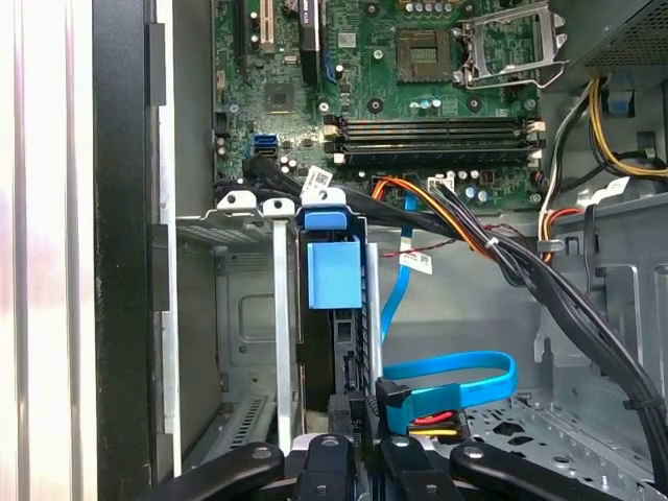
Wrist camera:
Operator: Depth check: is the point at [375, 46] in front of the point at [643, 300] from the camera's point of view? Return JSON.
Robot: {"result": false}
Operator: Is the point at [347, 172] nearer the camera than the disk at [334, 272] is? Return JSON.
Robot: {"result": false}
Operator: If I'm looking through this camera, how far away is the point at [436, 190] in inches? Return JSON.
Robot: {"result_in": 11.0}
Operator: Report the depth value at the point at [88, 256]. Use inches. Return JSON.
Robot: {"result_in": 12.4}
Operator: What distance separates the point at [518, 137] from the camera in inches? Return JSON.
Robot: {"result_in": 11.9}
